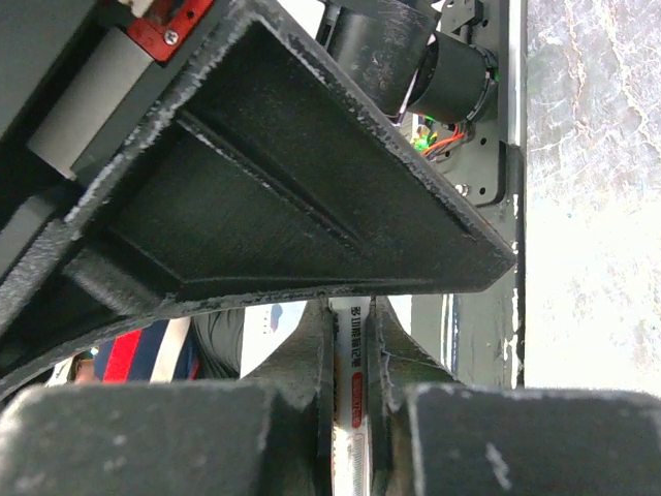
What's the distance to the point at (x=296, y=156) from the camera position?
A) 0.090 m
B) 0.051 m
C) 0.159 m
A
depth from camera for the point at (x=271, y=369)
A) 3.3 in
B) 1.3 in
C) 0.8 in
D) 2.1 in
A
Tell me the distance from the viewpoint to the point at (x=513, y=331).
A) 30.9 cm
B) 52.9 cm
A
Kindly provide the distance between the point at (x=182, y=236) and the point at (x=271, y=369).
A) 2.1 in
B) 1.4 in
B
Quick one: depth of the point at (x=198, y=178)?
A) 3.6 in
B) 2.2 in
A
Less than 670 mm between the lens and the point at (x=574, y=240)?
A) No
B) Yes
B
